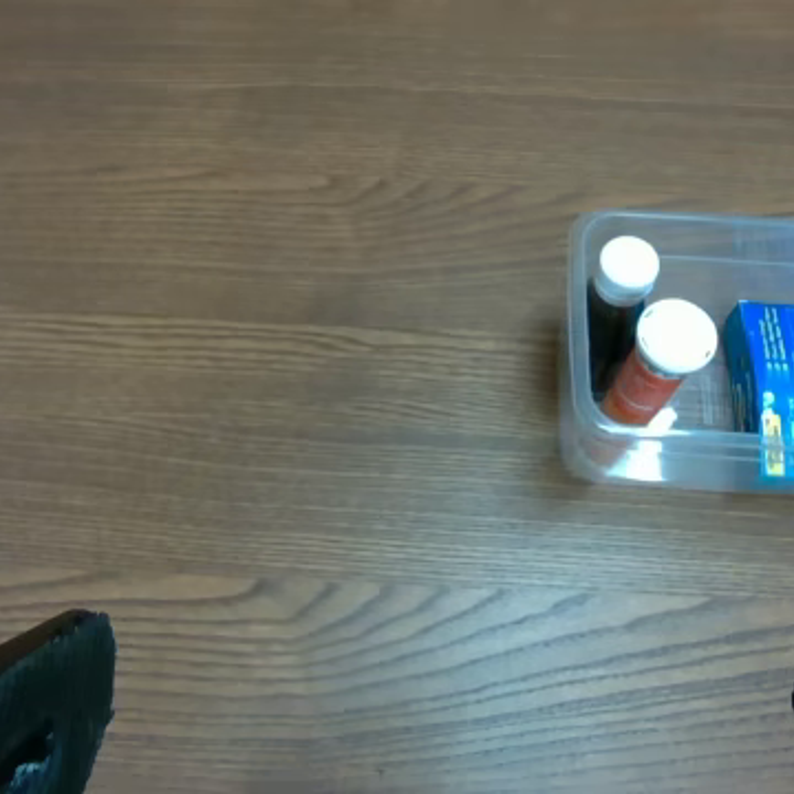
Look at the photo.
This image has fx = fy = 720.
Query: To grasp the white cap at 629,263, what opening width is needed? Roughly is fine.
Result: 3 centimetres
Query: Please report the distance between the lens and the white cap at 629,263. Roughly is fine.
Result: 35 centimetres
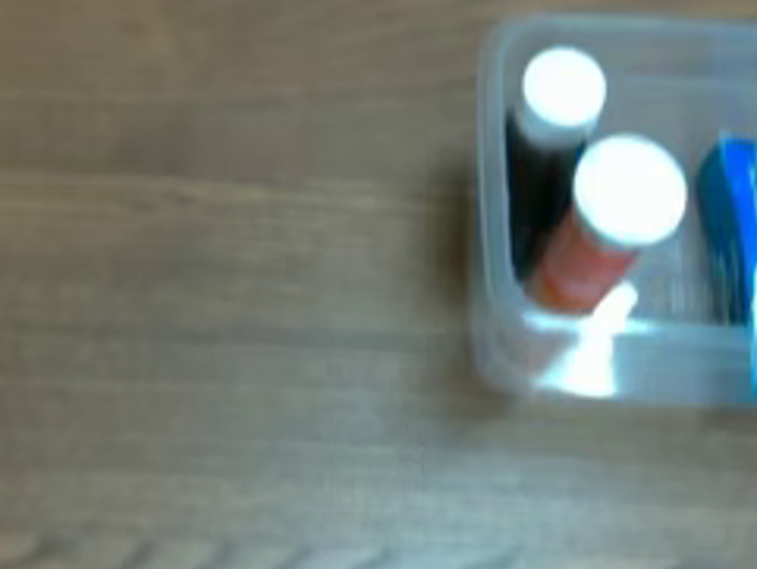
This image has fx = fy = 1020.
Query: Please report the distance between the lens and the white cap at 563,86. Roughly is fine.
Result: 36 centimetres
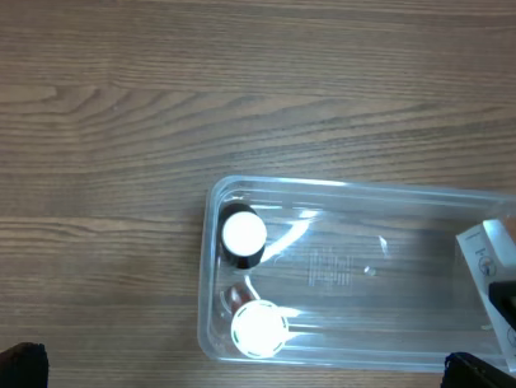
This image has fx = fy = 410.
Query: Please report the distance between the lens and the white cap at 259,327. Roughly is fine.
Result: 24 centimetres
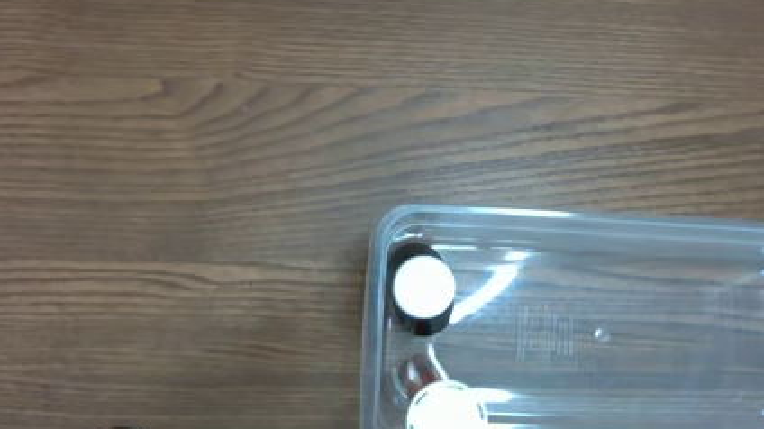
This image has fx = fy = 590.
Query: Please report the distance between the lens and the white cap at 422,278. Roughly is fine.
Result: 27 centimetres
